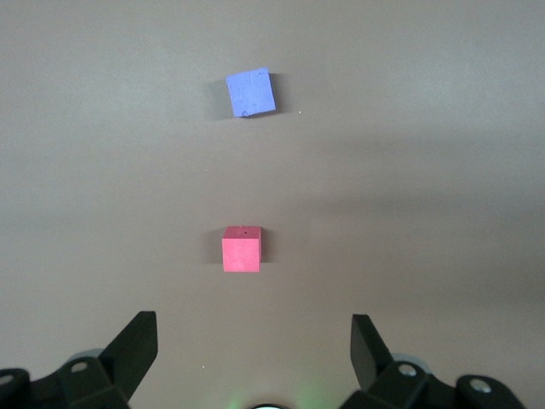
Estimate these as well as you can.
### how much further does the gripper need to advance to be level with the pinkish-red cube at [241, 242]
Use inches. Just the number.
14.5

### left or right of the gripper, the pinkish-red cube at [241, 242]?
left

